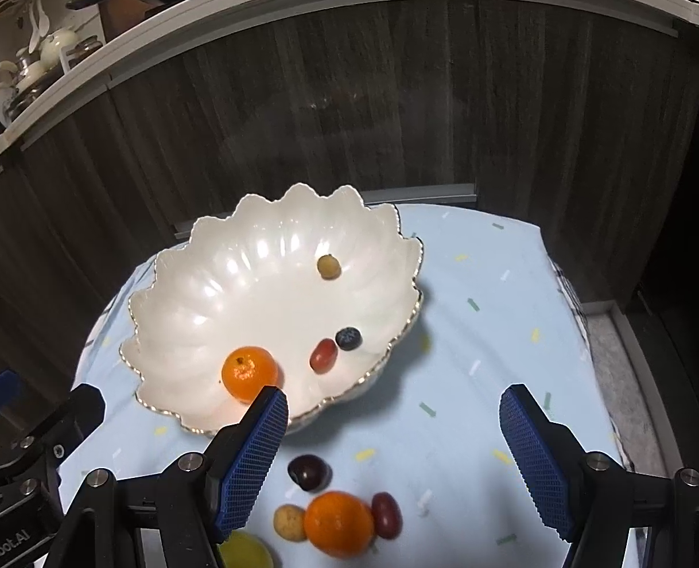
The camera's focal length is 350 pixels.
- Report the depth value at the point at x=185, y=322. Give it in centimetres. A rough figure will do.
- Close to 35 centimetres.
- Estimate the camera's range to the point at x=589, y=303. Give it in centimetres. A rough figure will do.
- Around 72 centimetres.
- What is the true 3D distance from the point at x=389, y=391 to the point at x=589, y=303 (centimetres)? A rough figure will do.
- That's roughly 72 centimetres.
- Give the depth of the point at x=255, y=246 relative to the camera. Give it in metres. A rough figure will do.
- Roughly 0.40 metres.
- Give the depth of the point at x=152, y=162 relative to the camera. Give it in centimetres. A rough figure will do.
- 55 centimetres or so.
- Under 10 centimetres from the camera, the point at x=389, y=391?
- no
